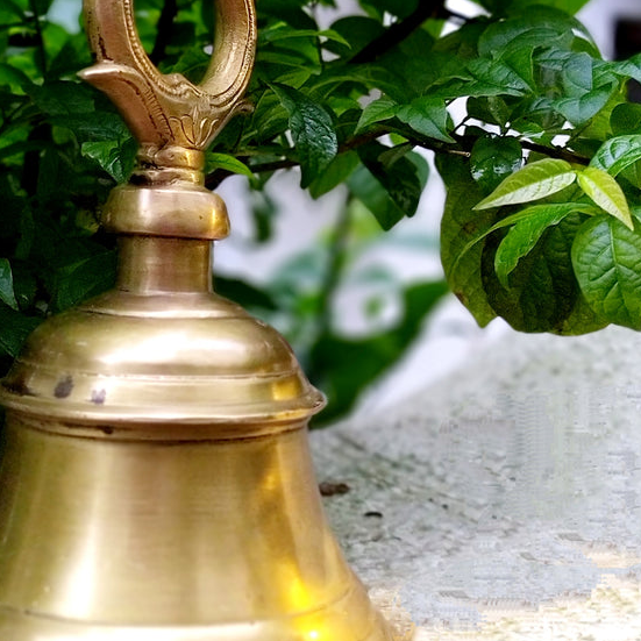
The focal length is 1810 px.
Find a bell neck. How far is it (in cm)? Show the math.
Location: (166, 225)
Opposite edges: (163, 293), (170, 147)
Span in the image = √((170 - 163)² + (293 - 147)²) = 146 px
Physical span ≈ 2.9 cm
Distance = focal length × physical span / span in the image = 1810 × 2.9 / 146 = 36.0 cm
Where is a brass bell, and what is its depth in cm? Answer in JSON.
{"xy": [159, 393], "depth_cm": 33.5}
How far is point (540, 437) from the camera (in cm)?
48.8
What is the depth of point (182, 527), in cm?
33.6
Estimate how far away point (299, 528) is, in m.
0.351
